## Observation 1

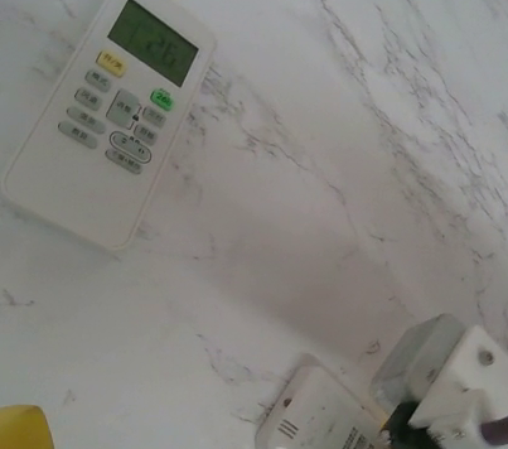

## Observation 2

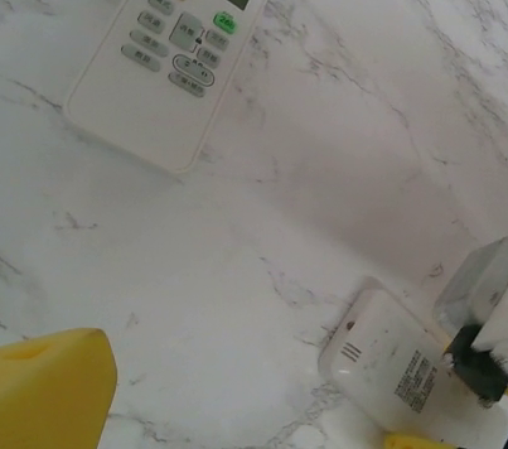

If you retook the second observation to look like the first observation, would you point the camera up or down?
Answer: up
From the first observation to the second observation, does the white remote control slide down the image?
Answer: no
